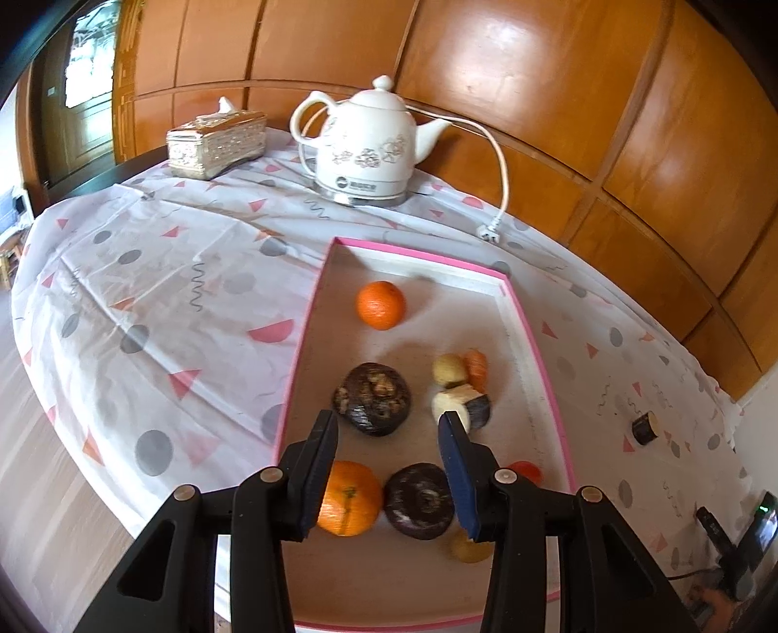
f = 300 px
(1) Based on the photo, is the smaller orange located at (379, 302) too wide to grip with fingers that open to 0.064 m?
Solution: No
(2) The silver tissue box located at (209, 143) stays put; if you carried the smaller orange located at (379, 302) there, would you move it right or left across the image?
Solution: left
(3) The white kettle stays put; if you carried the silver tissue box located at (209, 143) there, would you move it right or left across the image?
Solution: right
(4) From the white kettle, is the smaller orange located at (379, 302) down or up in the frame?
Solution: down
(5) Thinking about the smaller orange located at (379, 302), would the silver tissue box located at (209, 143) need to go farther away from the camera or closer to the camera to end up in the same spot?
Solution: closer
